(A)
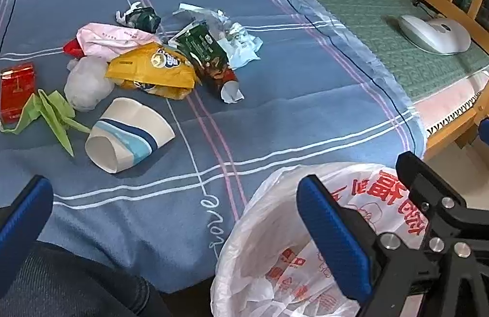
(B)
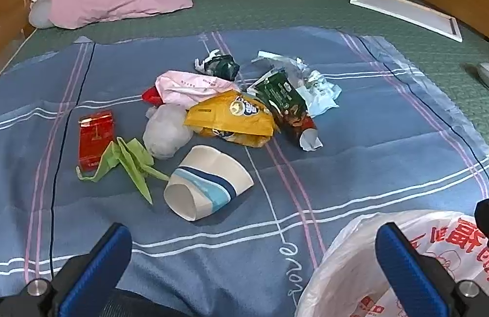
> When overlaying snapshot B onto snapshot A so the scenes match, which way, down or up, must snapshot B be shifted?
up
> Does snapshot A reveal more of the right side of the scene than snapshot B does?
yes
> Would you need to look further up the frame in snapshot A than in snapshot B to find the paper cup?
yes
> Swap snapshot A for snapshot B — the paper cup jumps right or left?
right
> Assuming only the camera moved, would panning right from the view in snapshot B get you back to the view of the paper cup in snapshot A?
yes
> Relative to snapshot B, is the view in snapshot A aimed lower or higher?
lower
